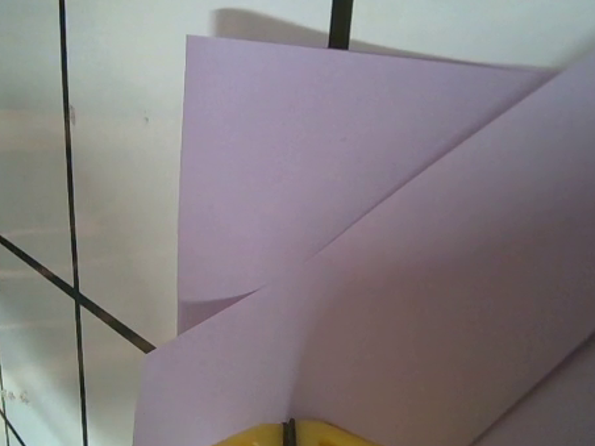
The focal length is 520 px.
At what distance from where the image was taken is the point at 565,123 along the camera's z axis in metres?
0.058

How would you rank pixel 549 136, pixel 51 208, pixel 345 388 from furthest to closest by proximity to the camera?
pixel 51 208 > pixel 345 388 > pixel 549 136

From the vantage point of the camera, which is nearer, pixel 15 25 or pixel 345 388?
pixel 345 388

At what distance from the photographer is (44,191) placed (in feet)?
0.555

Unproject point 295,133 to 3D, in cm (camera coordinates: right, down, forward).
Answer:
(0.0, -1.4, 8.6)

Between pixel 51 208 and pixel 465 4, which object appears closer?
pixel 465 4

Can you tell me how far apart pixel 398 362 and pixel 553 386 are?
2.2 centimetres

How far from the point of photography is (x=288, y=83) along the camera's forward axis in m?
0.085

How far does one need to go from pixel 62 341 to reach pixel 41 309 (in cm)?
1.9

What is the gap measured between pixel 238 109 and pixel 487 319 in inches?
2.18

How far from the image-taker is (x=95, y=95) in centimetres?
13.4

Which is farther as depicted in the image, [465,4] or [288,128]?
[288,128]

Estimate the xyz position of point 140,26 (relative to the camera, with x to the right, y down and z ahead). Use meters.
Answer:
(-0.035, -0.043, 0.116)

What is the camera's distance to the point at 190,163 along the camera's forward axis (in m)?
0.107

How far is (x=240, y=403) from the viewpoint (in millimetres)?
104

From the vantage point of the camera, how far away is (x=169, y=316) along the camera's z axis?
12.2cm

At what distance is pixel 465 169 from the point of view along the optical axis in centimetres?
6.6

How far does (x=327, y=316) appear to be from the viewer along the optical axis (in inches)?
3.35

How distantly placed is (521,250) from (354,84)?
0.033 metres

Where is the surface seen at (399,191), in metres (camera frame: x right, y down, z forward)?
(0.014, -0.004, 0.073)

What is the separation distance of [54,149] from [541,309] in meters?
0.145

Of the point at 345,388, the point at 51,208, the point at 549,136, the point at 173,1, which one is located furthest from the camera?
the point at 51,208
